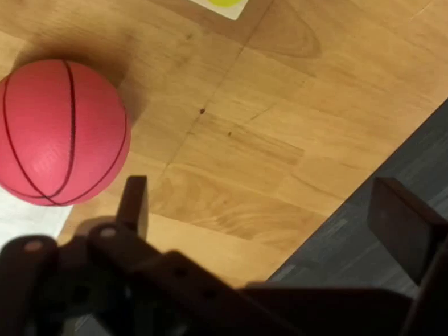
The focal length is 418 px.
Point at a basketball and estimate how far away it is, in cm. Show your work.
Location: (53, 133)
Edges: (53, 59), (53, 205)
Size in the image = 205 - 59 = 146 px
Real size ≈ 11.3 cm
Depth = focal length × real size / size in the image = 418 × 11.3 / 146 = 32.4 cm
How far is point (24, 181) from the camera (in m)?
0.31
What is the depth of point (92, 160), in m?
0.31
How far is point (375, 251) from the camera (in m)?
2.18
